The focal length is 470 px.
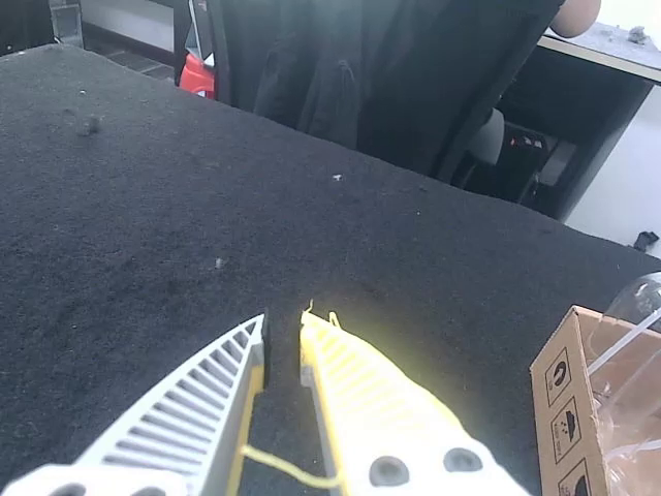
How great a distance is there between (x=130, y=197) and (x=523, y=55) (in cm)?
50.6

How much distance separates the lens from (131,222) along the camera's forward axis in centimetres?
36.4

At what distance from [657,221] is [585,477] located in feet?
5.406

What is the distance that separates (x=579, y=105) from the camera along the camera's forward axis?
50.55 inches

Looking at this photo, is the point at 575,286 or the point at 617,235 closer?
the point at 575,286

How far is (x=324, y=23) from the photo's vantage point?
1.861 ft

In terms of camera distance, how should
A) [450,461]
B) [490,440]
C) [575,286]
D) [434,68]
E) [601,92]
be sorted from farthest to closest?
[601,92] > [434,68] > [575,286] > [490,440] > [450,461]

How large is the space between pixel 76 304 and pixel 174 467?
25.3cm

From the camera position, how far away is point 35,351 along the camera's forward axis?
264 millimetres

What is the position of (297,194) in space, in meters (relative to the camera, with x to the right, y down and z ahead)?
(-0.019, -0.045, 0.439)

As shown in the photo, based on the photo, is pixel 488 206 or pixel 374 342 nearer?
pixel 374 342

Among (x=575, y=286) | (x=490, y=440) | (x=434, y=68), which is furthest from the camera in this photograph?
(x=434, y=68)

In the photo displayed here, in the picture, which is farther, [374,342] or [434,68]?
[434,68]

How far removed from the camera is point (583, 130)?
1.325 metres

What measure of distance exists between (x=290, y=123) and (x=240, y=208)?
298 mm

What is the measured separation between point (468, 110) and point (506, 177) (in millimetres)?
806

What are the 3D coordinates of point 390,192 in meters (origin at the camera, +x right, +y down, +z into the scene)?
(0.073, -0.050, 0.471)

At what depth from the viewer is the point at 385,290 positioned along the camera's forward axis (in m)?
0.357

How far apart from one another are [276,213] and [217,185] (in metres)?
0.062

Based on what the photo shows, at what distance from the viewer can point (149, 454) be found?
79 mm

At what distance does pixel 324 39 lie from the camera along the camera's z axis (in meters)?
0.581

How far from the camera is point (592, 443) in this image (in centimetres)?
21.4

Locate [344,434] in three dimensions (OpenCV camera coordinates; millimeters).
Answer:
(4, 33, 81)
